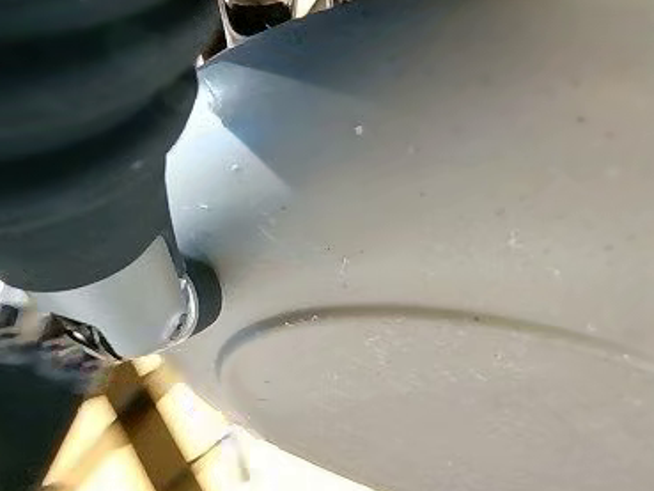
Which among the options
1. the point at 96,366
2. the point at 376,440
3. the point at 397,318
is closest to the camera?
the point at 397,318

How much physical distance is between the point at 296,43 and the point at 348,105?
0.55 inches

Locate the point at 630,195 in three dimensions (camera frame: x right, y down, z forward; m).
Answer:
(0.050, -0.008, 0.098)

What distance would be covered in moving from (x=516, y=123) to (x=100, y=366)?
0.746ft

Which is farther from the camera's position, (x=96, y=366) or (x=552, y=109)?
(x=96, y=366)

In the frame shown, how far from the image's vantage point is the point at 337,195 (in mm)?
108

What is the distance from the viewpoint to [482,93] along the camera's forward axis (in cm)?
9.5

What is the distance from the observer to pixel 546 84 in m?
0.09

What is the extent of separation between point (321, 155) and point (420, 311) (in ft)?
0.13

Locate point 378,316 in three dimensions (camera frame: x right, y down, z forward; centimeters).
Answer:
(1.1, 1.6, 12.5)

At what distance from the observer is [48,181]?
0.193 feet

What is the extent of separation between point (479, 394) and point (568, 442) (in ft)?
0.11

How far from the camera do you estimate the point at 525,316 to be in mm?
114

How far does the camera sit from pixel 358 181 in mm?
105

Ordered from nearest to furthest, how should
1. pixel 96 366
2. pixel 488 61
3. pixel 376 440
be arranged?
pixel 488 61
pixel 376 440
pixel 96 366

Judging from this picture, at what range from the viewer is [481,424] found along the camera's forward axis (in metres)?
0.16

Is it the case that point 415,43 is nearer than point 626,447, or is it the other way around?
point 415,43

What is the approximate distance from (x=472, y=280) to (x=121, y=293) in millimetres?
68

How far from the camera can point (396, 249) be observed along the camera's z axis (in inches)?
4.43

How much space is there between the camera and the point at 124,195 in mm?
72

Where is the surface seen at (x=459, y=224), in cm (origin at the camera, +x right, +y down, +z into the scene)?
(2.4, -0.4, 10.6)
